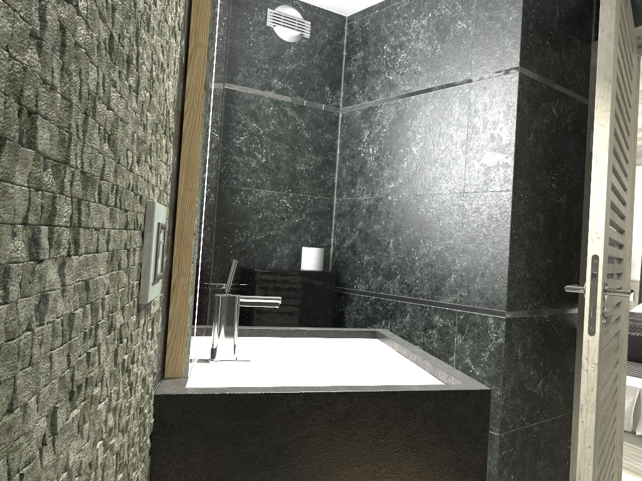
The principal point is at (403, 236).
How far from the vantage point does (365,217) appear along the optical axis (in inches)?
127

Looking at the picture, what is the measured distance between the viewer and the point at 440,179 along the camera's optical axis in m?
2.82

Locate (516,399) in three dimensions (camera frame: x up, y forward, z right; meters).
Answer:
(-0.76, 2.55, 0.53)

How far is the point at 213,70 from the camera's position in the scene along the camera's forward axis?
114 centimetres

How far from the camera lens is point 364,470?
3.31 feet

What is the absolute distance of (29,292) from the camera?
311 mm

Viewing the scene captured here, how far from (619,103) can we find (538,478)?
1.80 metres

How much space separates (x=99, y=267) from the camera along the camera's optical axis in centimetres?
47

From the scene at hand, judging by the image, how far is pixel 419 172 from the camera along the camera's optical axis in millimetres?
2932

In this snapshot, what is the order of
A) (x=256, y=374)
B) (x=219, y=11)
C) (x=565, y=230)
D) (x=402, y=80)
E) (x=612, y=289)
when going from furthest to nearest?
1. (x=402, y=80)
2. (x=565, y=230)
3. (x=612, y=289)
4. (x=256, y=374)
5. (x=219, y=11)

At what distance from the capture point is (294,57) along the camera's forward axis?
3.29 meters

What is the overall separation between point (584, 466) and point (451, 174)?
4.88 feet

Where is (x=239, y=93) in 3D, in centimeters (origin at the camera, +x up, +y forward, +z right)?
(81, 310, -93)

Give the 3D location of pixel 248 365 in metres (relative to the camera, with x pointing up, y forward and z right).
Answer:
(-0.30, 1.29, -0.36)

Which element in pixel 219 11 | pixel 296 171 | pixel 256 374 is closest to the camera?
pixel 219 11

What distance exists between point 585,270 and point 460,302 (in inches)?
28.9

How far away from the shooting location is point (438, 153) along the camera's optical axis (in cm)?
284

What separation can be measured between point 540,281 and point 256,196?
5.44 ft

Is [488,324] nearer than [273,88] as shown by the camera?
Yes

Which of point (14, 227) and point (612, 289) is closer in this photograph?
point (14, 227)

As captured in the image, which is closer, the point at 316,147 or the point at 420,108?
the point at 420,108

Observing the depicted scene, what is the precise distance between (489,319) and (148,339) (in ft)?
6.31

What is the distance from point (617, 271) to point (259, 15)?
2.40 metres
